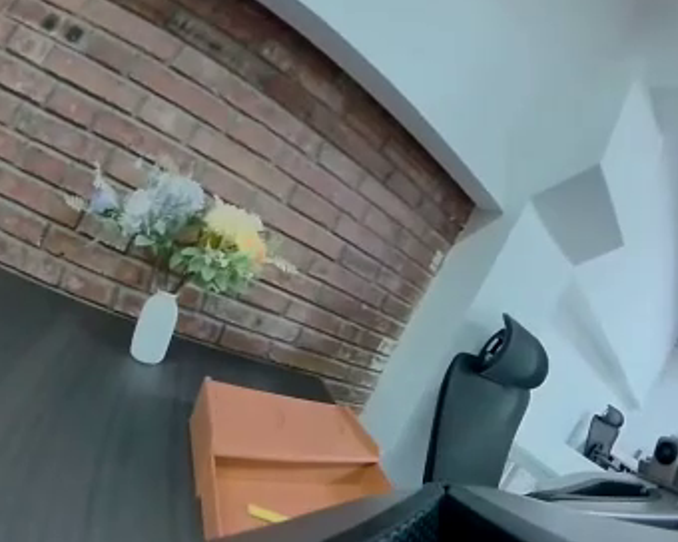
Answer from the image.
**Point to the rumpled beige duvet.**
No rumpled beige duvet in view.

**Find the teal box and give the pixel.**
Not in frame.

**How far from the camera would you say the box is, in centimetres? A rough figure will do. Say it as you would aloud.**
Thirty-one centimetres.

